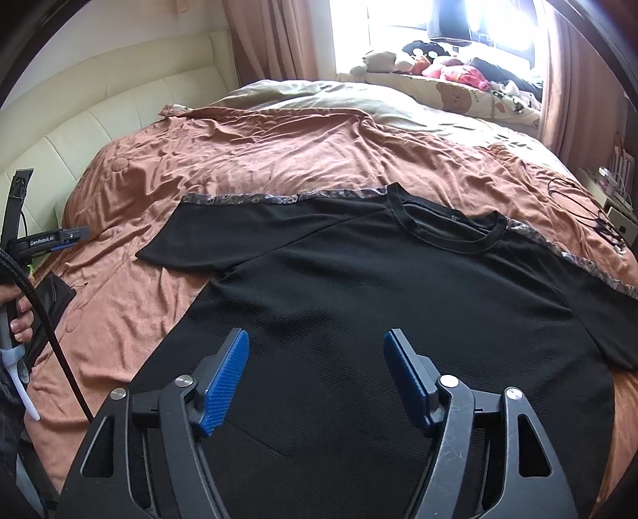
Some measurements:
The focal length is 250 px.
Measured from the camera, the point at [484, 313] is 252mm away.
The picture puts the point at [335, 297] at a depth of 292mm.
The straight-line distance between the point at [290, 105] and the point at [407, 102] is 505mm.
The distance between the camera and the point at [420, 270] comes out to 310mm.
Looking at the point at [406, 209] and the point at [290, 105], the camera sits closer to the point at [406, 209].
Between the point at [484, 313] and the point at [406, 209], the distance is 214mm.
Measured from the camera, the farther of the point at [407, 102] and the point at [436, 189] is the point at [407, 102].
